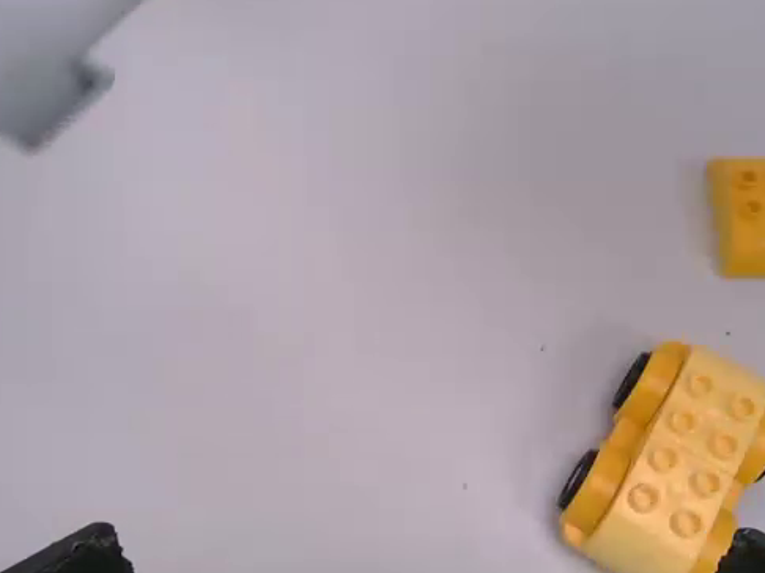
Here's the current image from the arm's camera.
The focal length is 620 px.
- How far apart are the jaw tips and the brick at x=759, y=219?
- Right now, the brick at x=759, y=219 is 9.9 inches from the gripper tips.
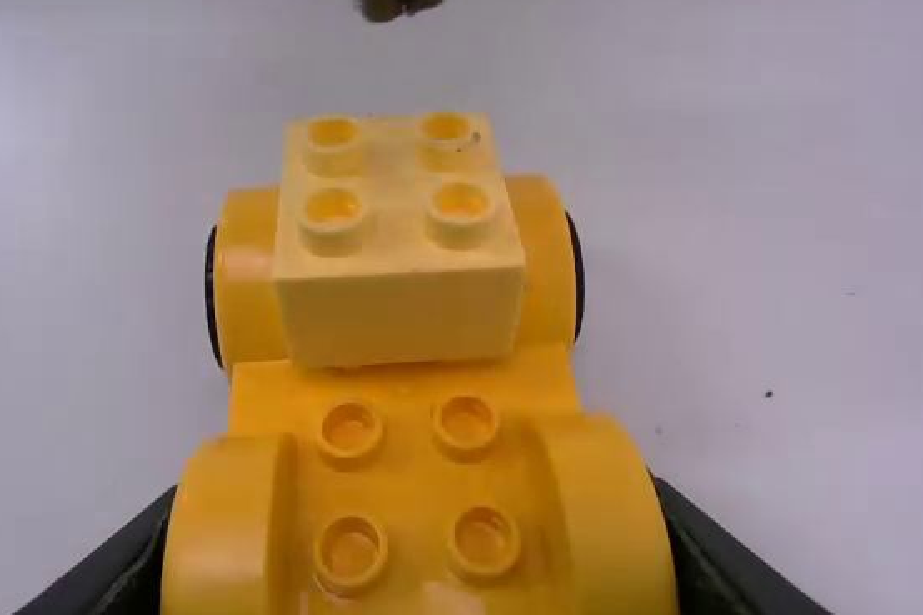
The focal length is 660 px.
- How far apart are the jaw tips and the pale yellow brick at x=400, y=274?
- Right now, the pale yellow brick at x=400, y=274 is 1.5 inches from the gripper tips.
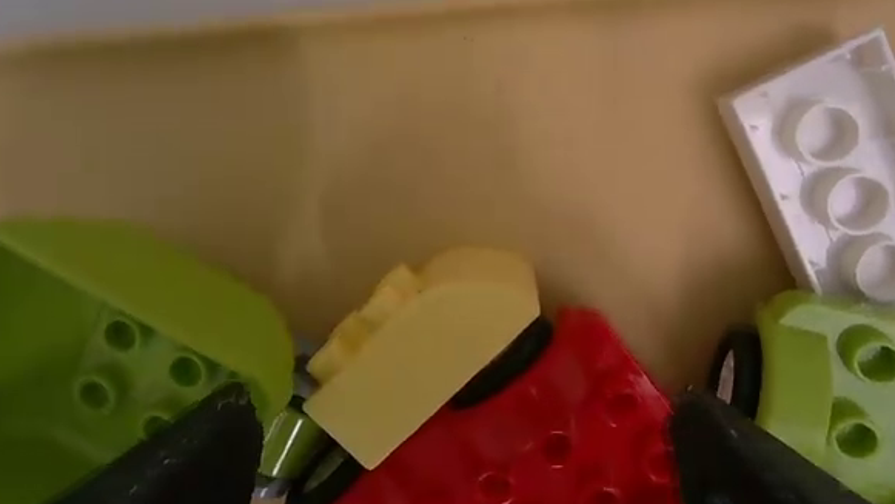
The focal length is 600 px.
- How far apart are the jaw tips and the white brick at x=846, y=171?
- Right now, the white brick at x=846, y=171 is 3.6 inches from the gripper tips.
